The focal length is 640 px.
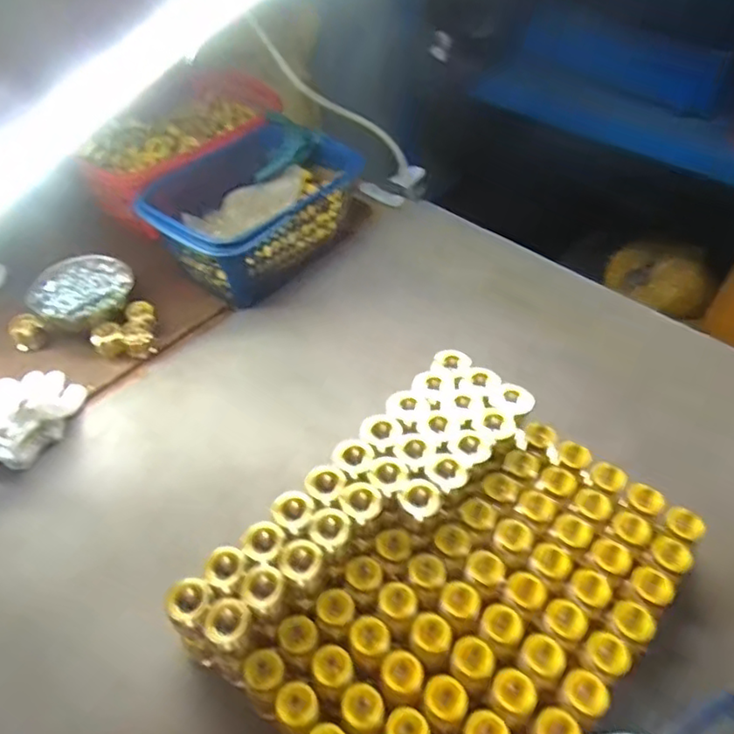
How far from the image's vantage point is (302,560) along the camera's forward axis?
0.46 meters

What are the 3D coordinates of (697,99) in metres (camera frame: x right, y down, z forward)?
(0.564, -0.457, 1.085)

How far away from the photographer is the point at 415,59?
1194 mm

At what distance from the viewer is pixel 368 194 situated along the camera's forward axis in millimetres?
891

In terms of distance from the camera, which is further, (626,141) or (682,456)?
(626,141)

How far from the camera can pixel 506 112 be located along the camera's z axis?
1300mm

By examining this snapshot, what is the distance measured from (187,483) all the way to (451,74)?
99.5 centimetres

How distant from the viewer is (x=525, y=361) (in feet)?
2.16

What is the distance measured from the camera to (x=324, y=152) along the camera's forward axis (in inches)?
30.47

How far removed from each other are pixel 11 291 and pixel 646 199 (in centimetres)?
126.2

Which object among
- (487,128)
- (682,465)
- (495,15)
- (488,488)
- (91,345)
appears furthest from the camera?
(487,128)

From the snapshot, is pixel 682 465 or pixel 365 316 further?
pixel 365 316

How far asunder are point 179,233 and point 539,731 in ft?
1.86

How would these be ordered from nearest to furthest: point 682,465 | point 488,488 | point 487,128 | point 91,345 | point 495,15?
point 488,488 < point 682,465 < point 91,345 < point 495,15 < point 487,128

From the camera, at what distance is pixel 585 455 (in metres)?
0.54

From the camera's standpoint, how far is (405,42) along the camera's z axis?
45.63 inches

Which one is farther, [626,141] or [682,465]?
[626,141]

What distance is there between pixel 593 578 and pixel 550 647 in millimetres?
61

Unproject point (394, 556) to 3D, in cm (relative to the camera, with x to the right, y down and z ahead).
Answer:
(2.1, 14.3, 48.4)

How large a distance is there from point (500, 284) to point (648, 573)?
38.1 centimetres

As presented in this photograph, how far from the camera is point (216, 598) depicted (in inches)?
17.30

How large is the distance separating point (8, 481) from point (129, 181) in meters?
0.37

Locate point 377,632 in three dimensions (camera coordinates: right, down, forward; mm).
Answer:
(7, 183, 444)
